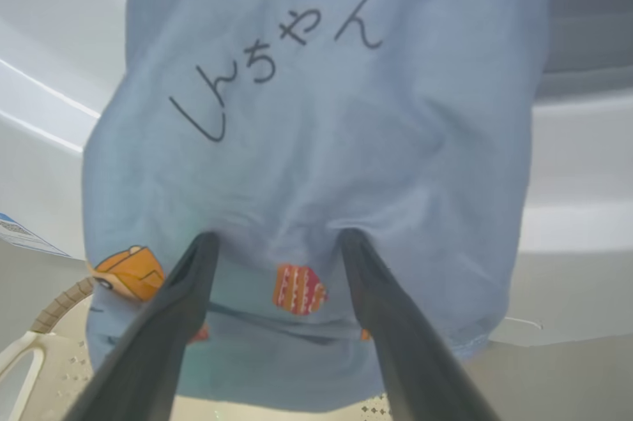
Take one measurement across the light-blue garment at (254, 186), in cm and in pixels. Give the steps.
Real size ≈ 12.2 cm
Endpoints: (83, 186), (526, 186)
Size in pixels = 526 - 83 = 443 px
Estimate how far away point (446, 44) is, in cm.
6.8
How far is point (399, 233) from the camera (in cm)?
8.9
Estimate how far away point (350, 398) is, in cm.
10.9
